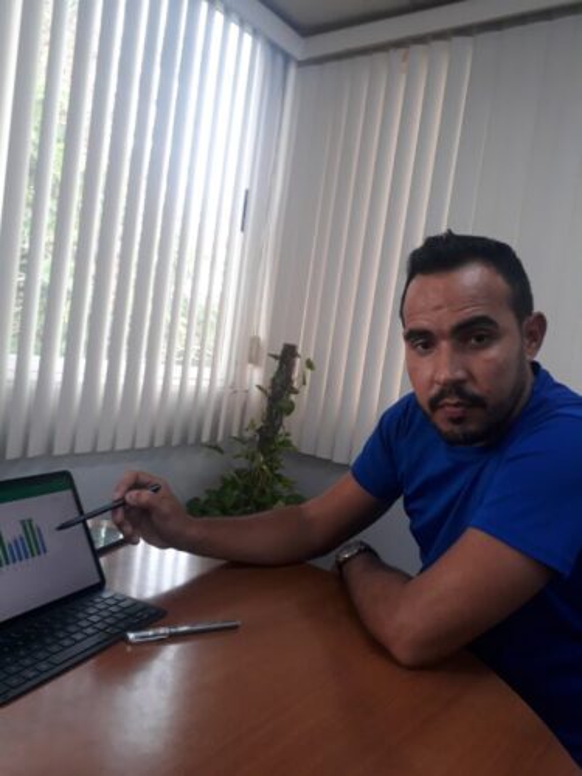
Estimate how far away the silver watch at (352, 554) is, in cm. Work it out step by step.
Edge pixels: (334, 566), (371, 546)
True size ≈ 6.4 cm
Size in the image = √((371 - 334)² + (566 - 546)²) = 42 px
Focal length ≈ 600 px
Depth = focal length · true size / size in the image = 600 · 6.4 / 42 = 91.4 cm
